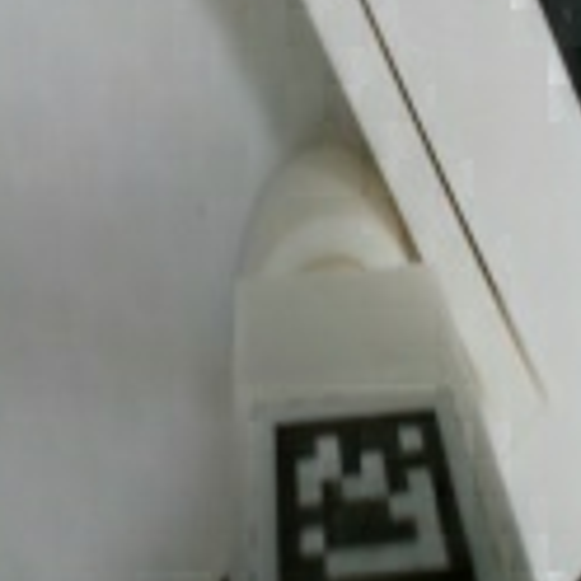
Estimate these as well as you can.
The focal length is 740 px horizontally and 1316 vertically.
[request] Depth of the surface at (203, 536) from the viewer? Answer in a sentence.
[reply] The distance between the camera and the surface at (203, 536) comes out to 0.161 m.
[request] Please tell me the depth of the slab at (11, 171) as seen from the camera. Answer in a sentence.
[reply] In camera coordinates, the slab at (11, 171) has a depth of 0.146 m.
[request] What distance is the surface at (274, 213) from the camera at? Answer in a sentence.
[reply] Seen from the camera, the surface at (274, 213) lies at a depth of 0.136 m.
